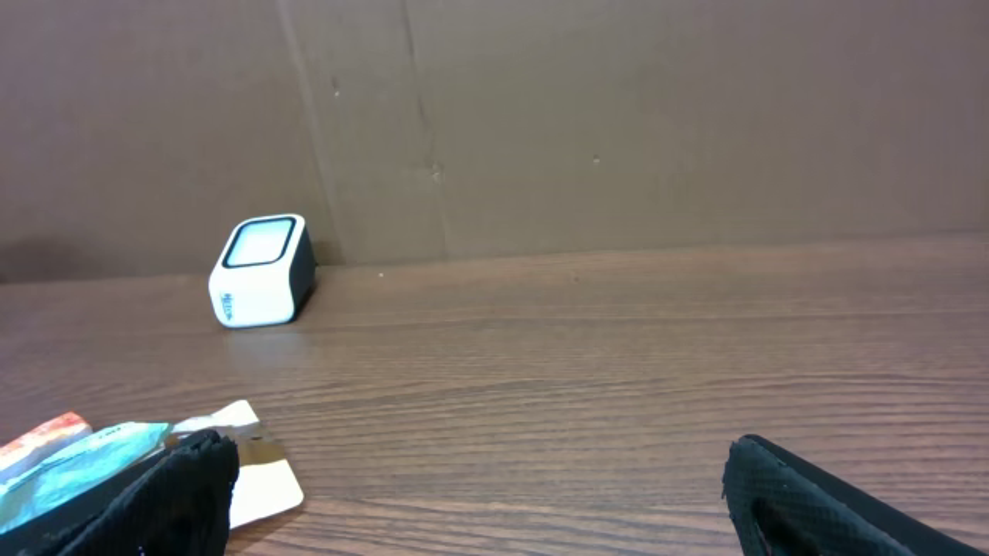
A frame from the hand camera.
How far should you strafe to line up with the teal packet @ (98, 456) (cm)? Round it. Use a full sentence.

The lateral move that lines the hand up with the teal packet @ (98, 456) is 25 centimetres left.

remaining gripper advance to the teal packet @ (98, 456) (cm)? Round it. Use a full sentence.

The approach depth from the fingertips to the teal packet @ (98, 456) is about 17 centimetres.

